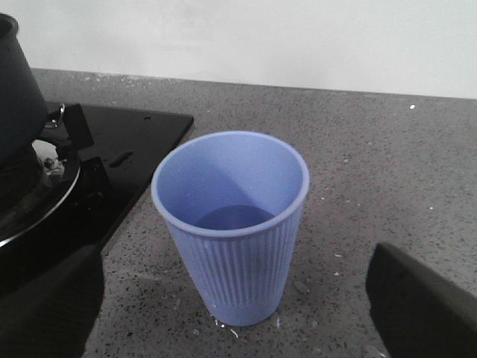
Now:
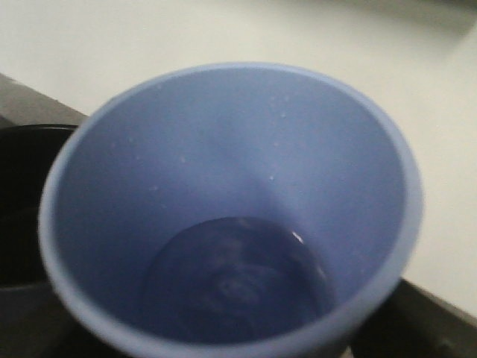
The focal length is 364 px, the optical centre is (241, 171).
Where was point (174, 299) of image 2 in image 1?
on the gripper
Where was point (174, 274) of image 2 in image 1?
on the gripper
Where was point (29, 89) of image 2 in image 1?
out of view
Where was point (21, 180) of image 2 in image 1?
out of view
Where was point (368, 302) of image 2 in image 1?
moved
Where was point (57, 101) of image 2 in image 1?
out of view
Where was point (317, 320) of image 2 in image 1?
on the gripper
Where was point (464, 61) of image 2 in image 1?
out of view
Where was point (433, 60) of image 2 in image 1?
out of view
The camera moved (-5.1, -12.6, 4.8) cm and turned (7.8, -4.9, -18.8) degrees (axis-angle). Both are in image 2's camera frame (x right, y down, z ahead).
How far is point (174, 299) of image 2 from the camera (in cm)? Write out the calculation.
Match in image 1: it moves with the camera, so can't triangulate
Depth by eye ≈ 8.1 cm
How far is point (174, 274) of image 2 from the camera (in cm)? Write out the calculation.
Match in image 1: it moves with the camera, so can't triangulate
Depth by eye ≈ 9.2 cm
